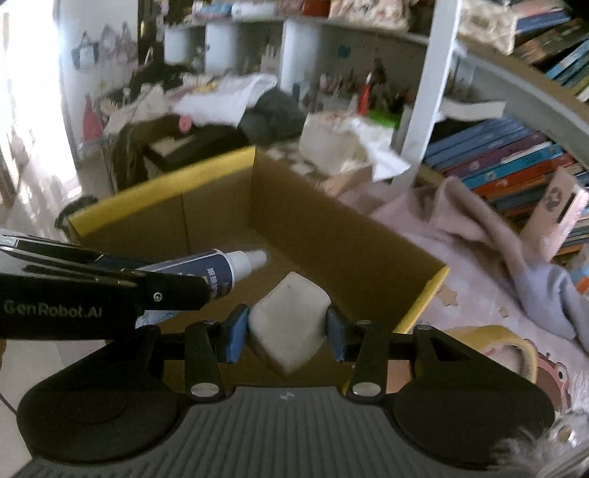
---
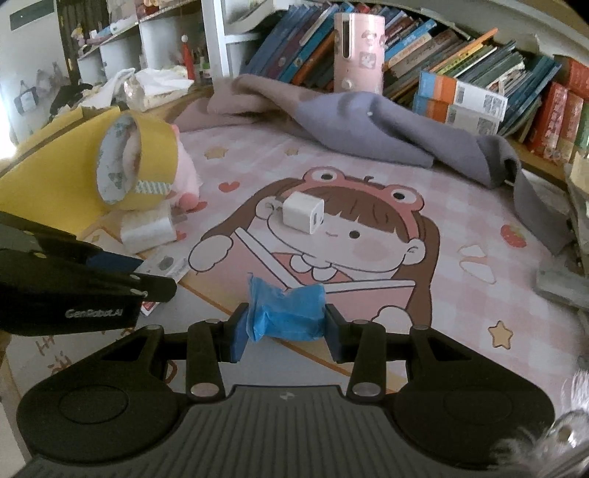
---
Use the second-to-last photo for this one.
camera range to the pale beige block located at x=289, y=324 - 12.6 cm
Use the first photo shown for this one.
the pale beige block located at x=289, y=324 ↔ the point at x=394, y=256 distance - 13.1 cm
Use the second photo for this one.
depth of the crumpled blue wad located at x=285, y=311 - 13.1 cm
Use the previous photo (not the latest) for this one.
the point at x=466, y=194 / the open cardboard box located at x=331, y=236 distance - 27.7 cm
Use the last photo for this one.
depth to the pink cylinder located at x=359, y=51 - 33.1 cm
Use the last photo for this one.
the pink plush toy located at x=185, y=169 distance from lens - 25.8 cm
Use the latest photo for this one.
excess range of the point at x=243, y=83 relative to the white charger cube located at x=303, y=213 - 19.9 cm
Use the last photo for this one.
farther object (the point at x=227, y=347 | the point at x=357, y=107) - the point at x=357, y=107
